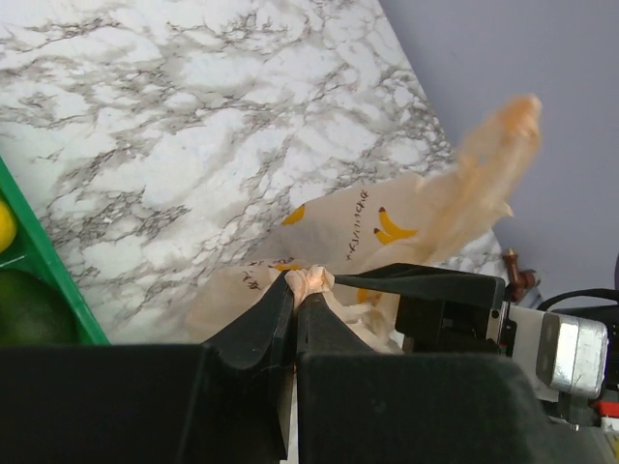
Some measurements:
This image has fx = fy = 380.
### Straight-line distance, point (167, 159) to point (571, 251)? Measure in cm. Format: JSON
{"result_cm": 73.1}

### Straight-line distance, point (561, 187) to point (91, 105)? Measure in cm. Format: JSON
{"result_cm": 75.9}

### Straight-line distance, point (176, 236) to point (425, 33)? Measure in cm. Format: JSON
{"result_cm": 64.2}

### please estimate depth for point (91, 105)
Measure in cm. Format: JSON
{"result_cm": 43.4}

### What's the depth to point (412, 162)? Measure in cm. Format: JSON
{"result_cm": 70.4}

